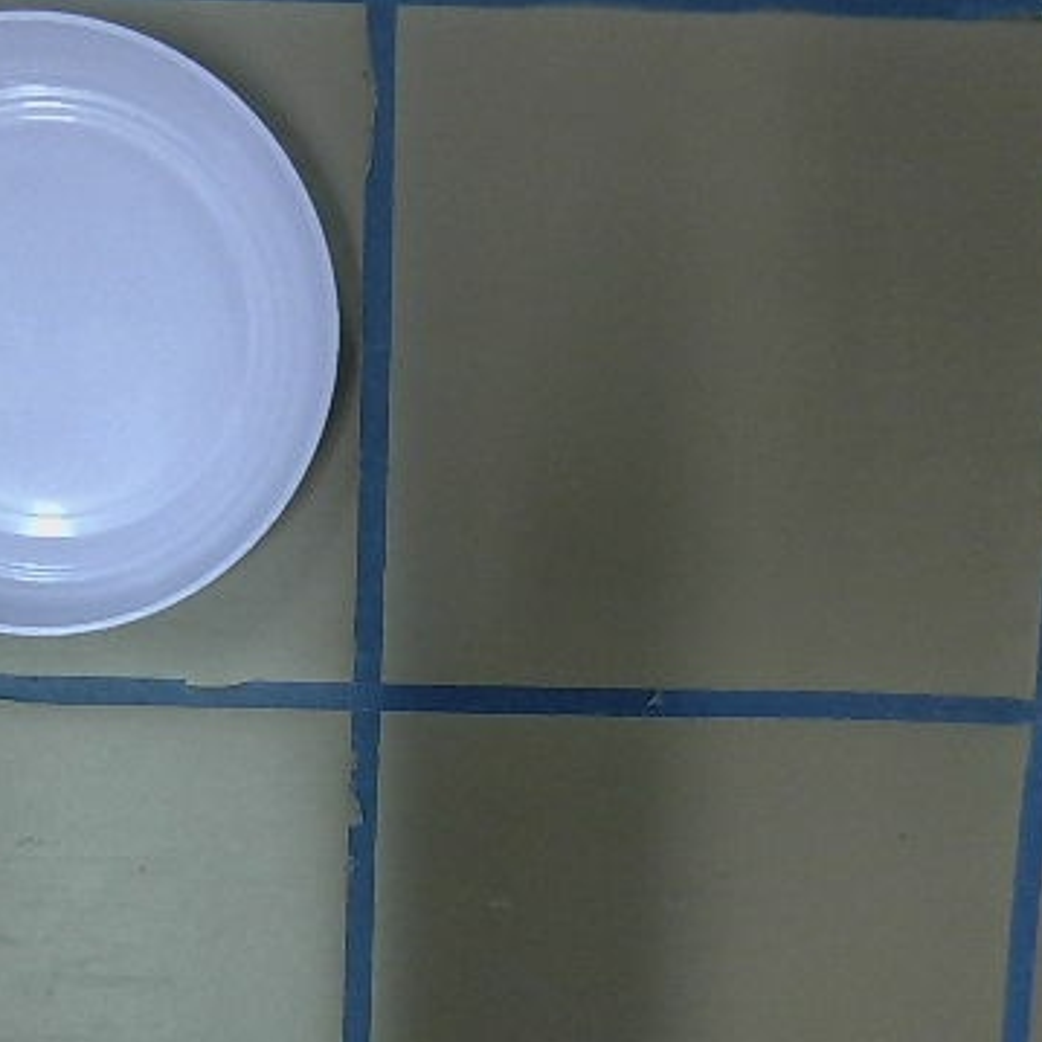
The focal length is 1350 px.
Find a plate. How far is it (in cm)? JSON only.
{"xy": [33, 312], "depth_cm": 46.2}
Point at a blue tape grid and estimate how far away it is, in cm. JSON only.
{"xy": [370, 698], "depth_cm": 48.1}
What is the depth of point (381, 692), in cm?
48.1
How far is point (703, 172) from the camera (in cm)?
46.2
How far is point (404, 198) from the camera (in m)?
0.462
